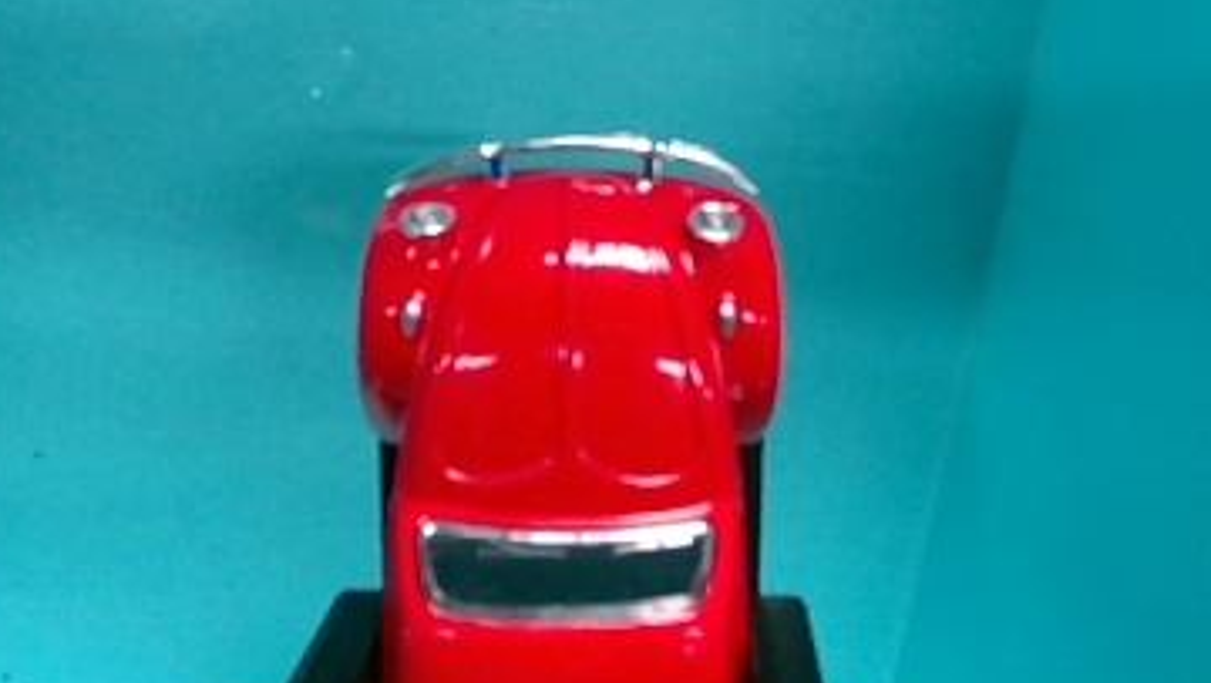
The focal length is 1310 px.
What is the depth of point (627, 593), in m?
0.128
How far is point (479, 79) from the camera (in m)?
0.197
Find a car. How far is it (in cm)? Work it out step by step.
Location: (566, 291)
Edge pixels: (386, 527), (755, 511)
Span in pixels = √((755 - 386)² + (527 - 511)²) = 369 px
Real span ≈ 3.8 cm
Distance = focal length × real span / span in pixels = 1310 × 3.8 / 369 = 13.5 cm
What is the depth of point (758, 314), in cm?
15.3
